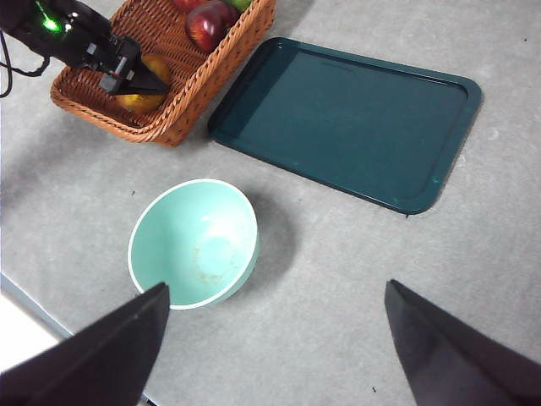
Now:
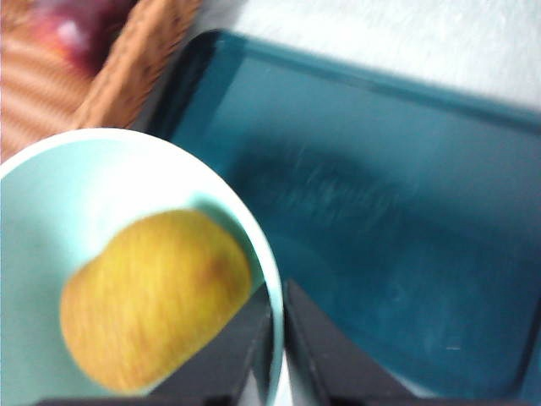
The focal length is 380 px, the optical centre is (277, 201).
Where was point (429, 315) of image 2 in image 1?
[379, 166]
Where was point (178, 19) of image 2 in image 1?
[258, 30]
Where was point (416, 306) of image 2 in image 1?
[372, 163]
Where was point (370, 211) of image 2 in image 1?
[353, 120]
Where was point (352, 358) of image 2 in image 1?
on the gripper
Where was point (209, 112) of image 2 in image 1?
[269, 77]
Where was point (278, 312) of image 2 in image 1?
moved
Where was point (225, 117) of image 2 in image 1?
[277, 79]
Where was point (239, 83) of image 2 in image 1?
[287, 63]
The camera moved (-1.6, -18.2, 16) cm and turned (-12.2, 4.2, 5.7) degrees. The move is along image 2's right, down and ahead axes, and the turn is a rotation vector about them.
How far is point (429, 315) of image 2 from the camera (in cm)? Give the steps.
Same point in image 1: (379, 166)
Lens distortion: small
With the camera's turn undone = (379, 166) rotated by (12.2, -4.2, -5.7) degrees = (345, 74)
Shift in y = 74 − 315 = -241 px
Pixels from centre = 74 − 201 = -127 px
Depth = (focal length × move down − pixels from centre × move ahead) / shift = (380 × (-18.2) − (-127) × 16) / (-241) = (-6916 − (-2032)) / (-241) = -4884 / (-241) = 20.3 cm
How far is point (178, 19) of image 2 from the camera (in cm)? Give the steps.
Same point in image 1: (258, 30)
Lens distortion: small
With the camera's turn undone = (258, 30) rotated by (12.2, -4.2, -5.7) degrees = (202, -77)
Shift in y = -77 − 19 = -96 px
Pixels from centre = -77 − 201 = -278 px
Depth = (focal length × move down − pixels from centre × move ahead) / shift = (380 × (-18.2) − (-278) × 16) / (-96) = (-6916 − (-4448)) / (-96) = -2468 / (-96) = 25.7 cm
